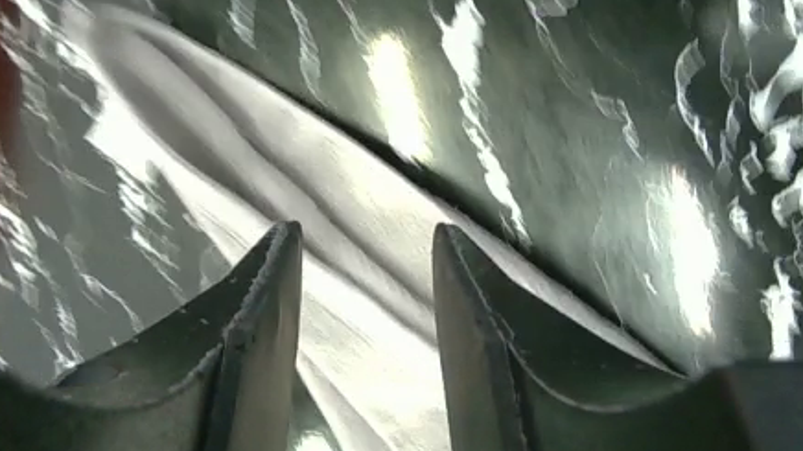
How far is the grey cloth seen at (249, 159) from the end effector fingertips (centimetres)? The grey cloth seen at (249, 159) is located 19.5 centimeters from the end effector's fingertips.
